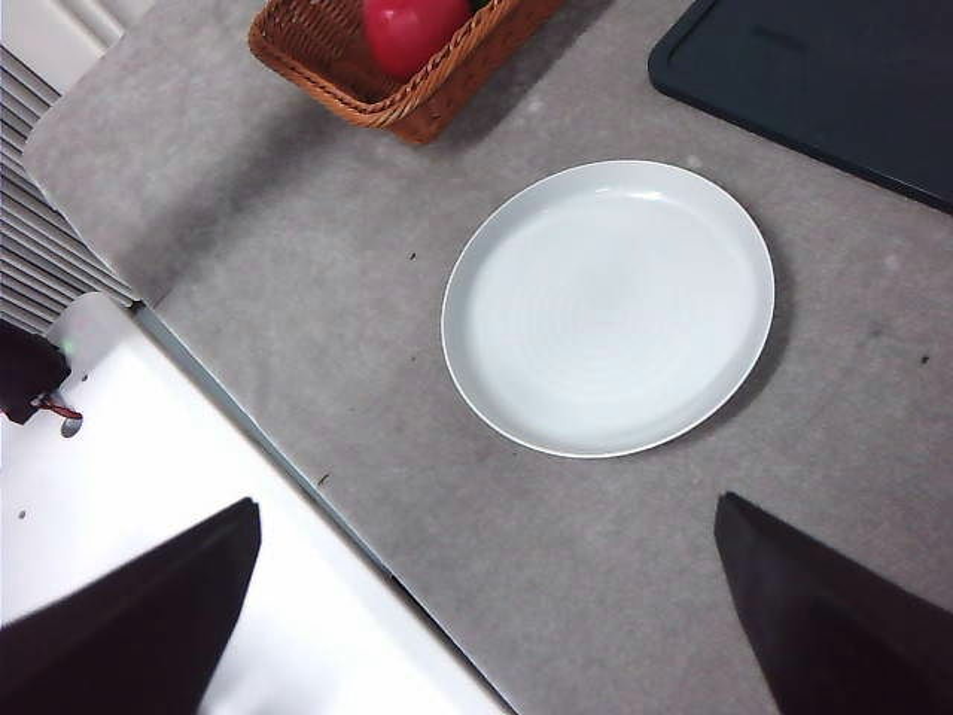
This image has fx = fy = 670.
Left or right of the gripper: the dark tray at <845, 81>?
right
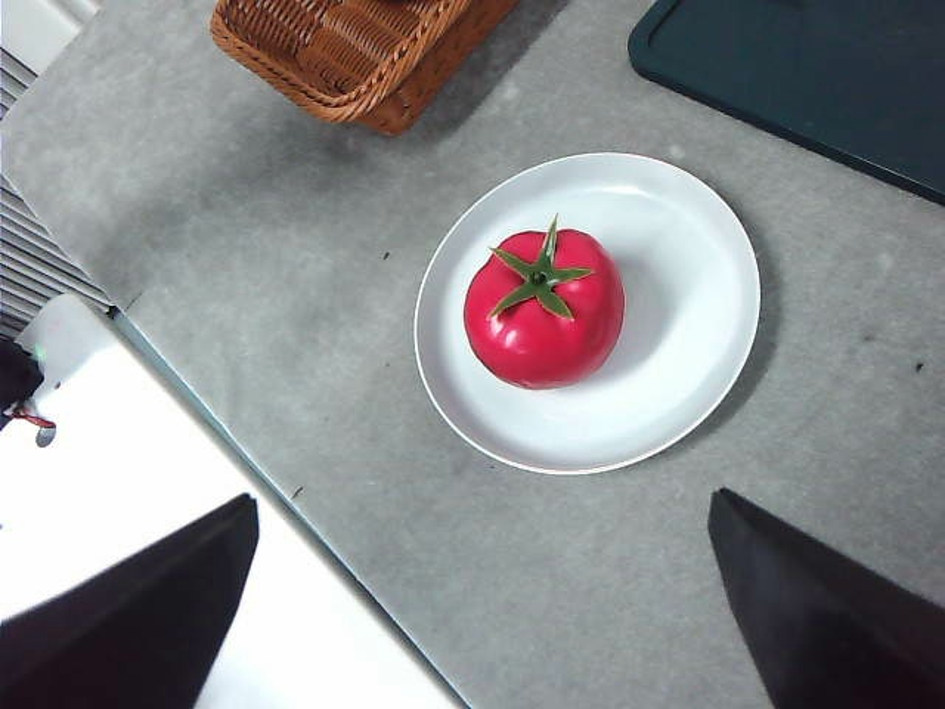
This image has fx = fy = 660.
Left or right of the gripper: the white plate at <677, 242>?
right
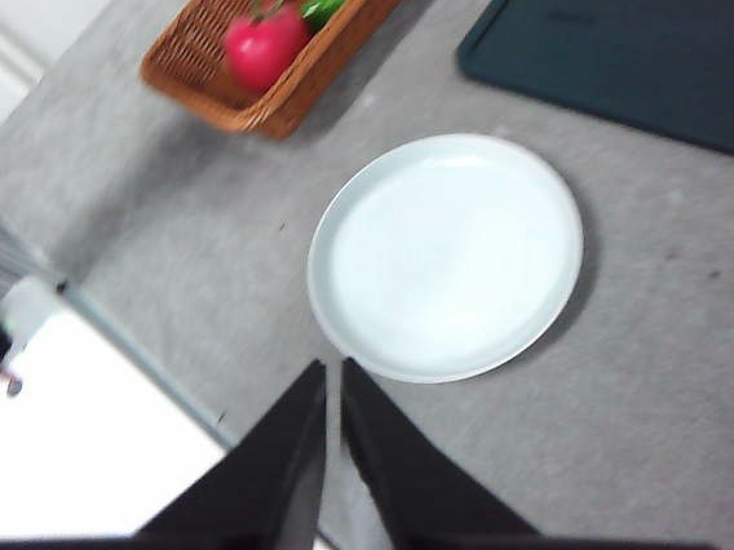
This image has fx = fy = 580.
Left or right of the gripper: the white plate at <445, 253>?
right
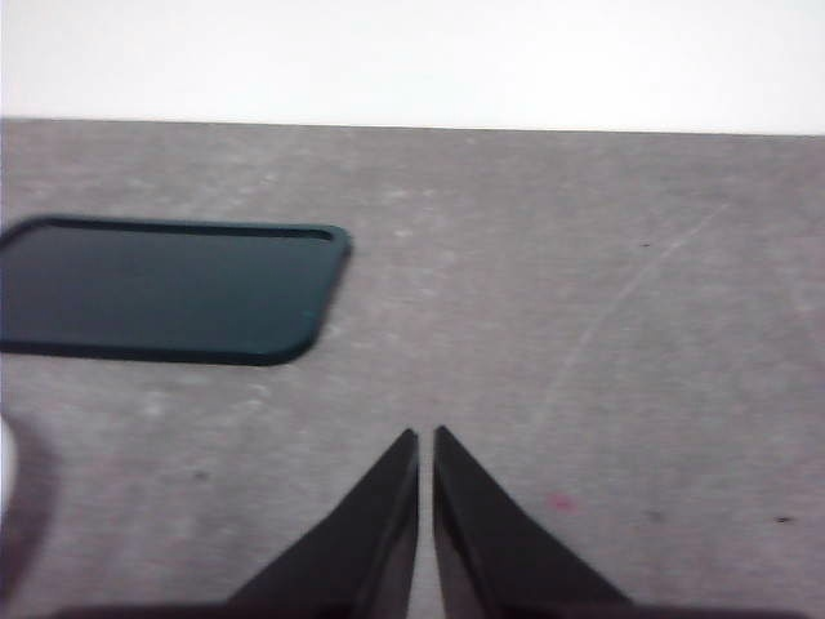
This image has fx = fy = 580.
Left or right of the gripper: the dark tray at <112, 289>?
left
